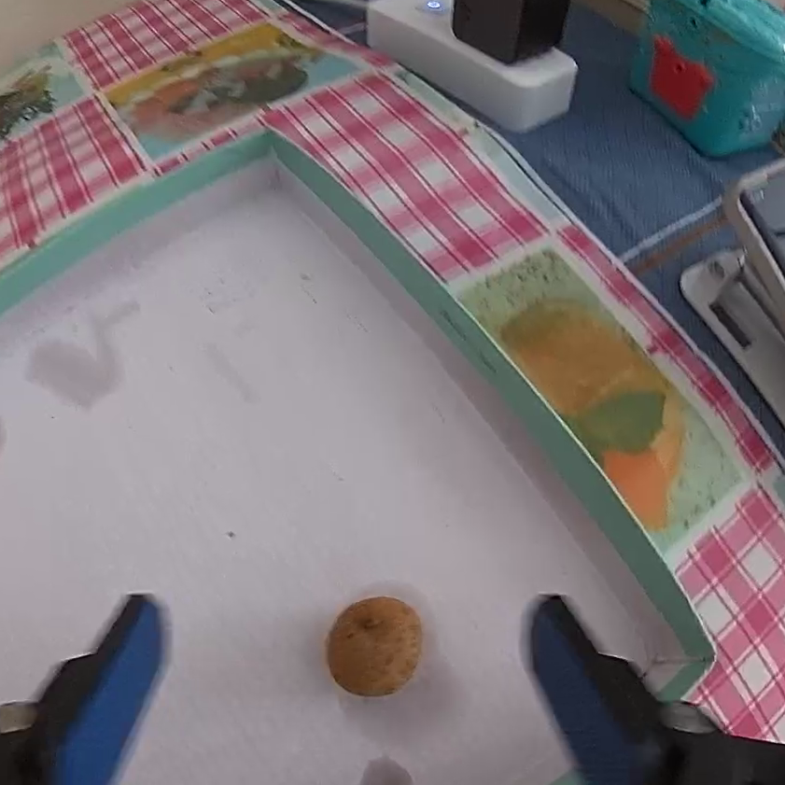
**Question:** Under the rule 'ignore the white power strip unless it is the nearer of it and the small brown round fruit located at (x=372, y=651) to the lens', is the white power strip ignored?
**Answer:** yes

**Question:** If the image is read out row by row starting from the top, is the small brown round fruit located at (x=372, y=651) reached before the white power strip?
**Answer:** no

